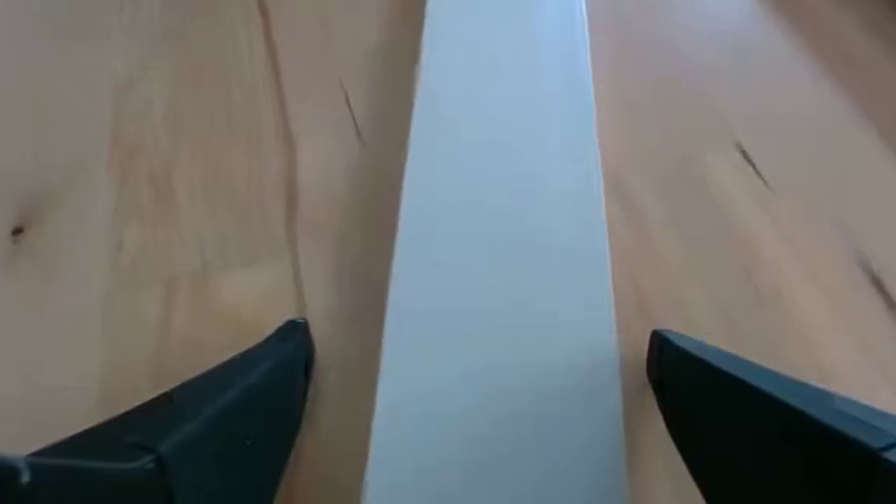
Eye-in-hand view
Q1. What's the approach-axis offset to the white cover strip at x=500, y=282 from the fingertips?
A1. 0.8 cm.

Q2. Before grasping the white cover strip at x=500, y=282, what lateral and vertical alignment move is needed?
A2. Right 0.4 cm; up 1.3 cm.

